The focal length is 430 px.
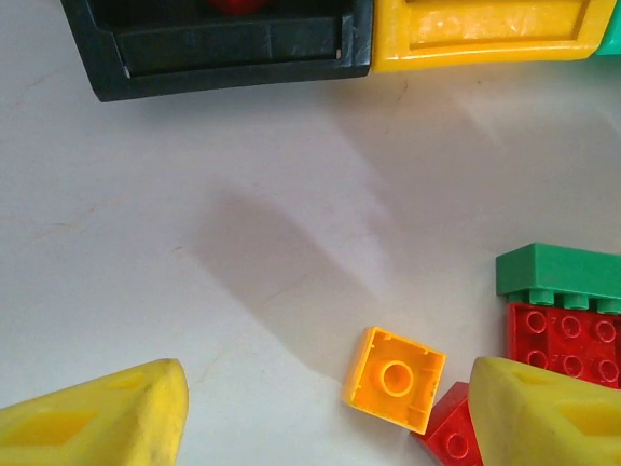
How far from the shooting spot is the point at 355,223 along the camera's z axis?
0.665 feet

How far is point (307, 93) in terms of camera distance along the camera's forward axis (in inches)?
8.59

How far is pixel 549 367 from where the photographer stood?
0.573ft

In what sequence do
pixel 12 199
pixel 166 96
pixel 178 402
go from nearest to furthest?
pixel 178 402, pixel 12 199, pixel 166 96

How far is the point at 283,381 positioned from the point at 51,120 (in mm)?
161

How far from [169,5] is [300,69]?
91 millimetres

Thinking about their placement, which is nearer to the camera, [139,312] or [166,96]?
[139,312]

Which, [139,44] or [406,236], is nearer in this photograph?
[139,44]

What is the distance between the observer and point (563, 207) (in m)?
0.22

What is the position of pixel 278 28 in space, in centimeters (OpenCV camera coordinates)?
(-1.3, -8.6, 17.7)

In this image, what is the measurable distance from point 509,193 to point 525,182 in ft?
0.04

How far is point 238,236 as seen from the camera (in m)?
0.20

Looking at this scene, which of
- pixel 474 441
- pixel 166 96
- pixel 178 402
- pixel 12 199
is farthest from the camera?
pixel 166 96

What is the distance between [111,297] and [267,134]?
103mm

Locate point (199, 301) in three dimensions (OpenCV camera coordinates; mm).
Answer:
(-48, 30, 186)

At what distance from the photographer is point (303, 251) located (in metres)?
0.20

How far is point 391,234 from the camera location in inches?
8.00

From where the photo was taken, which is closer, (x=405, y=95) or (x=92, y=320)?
(x=92, y=320)

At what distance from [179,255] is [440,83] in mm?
164

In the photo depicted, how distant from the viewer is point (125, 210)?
19.2cm

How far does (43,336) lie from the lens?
0.18 m

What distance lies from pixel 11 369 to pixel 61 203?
0.231ft

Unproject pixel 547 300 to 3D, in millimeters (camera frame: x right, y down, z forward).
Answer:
(99, 28, 175)
